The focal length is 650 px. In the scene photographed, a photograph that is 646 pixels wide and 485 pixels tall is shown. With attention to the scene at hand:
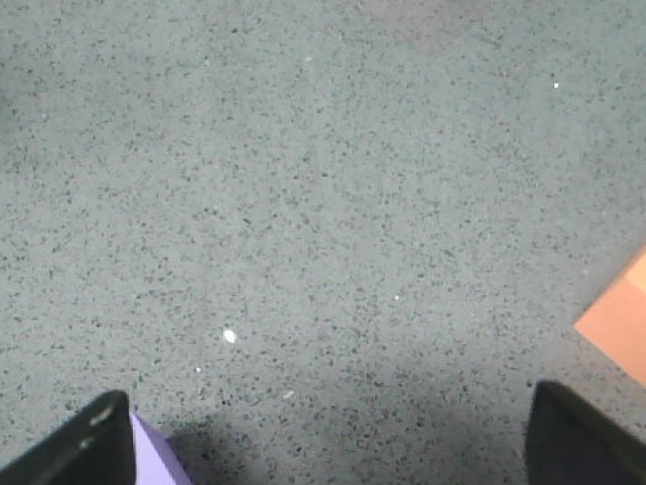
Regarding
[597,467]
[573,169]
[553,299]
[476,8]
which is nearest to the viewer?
[597,467]

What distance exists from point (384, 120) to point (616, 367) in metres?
0.176

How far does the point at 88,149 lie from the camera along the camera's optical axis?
1.175ft

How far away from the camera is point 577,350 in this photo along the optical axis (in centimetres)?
31.3

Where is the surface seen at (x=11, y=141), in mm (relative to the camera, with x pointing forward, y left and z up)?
(359, 168, 54)

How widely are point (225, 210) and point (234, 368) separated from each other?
85 millimetres

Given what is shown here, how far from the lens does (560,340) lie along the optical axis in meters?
0.315

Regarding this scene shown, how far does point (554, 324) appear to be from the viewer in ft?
1.045

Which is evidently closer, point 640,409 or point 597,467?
point 597,467

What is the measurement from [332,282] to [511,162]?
0.122m

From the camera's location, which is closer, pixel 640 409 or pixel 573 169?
pixel 640 409

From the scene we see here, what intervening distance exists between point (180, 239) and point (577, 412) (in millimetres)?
261

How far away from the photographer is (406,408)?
0.299m

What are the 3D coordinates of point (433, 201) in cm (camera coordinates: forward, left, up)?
(34.8, -5.9, 2.2)

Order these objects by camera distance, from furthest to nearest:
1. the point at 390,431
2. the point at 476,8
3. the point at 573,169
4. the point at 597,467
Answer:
the point at 476,8, the point at 573,169, the point at 390,431, the point at 597,467

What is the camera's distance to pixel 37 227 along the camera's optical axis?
337 mm

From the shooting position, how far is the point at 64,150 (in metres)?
0.357

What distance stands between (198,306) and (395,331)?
9.6cm

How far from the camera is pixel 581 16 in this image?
1.343ft

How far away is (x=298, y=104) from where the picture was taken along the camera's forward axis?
0.374 metres

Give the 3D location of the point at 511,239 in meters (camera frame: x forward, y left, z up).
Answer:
(0.339, -0.098, 0.001)

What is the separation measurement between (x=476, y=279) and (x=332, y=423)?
0.102 m
